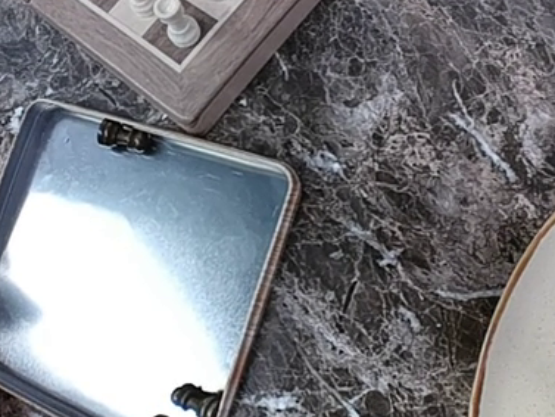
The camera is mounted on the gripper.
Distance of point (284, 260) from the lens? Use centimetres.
25.0 centimetres

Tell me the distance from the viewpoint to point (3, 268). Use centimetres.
27.0 centimetres

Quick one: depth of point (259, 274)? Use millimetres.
249 millimetres

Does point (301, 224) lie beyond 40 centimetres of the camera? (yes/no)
no

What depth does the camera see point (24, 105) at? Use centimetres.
28.6 centimetres

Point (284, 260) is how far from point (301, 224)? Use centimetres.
1.9 centimetres

